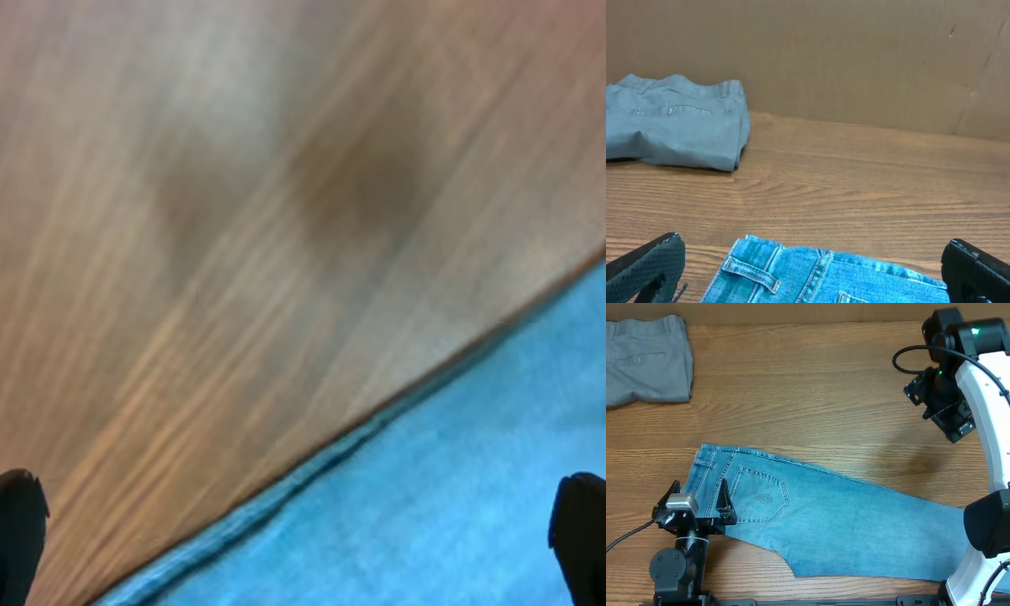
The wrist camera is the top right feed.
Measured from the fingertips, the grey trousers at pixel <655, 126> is 0.385 metres away.
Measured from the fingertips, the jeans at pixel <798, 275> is 0.194 metres away.
